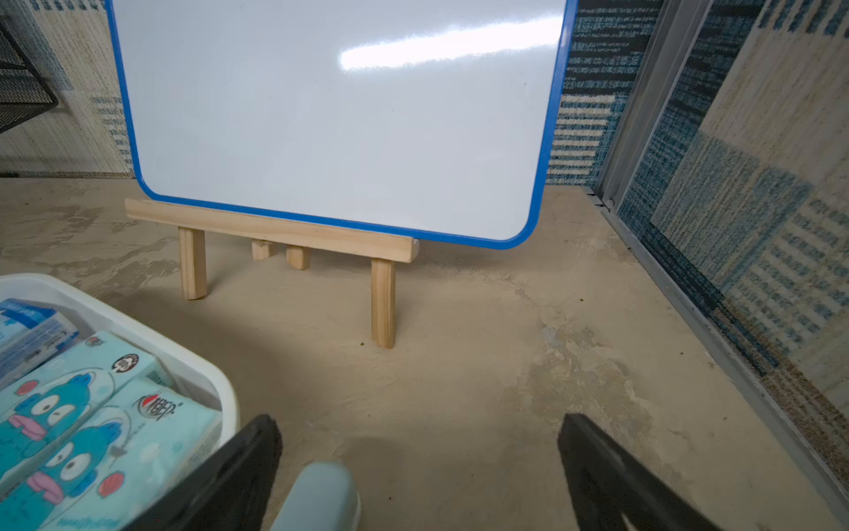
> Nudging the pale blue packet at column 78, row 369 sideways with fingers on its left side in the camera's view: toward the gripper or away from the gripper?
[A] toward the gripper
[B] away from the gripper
A
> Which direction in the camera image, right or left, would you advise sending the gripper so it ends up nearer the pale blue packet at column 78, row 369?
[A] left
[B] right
A
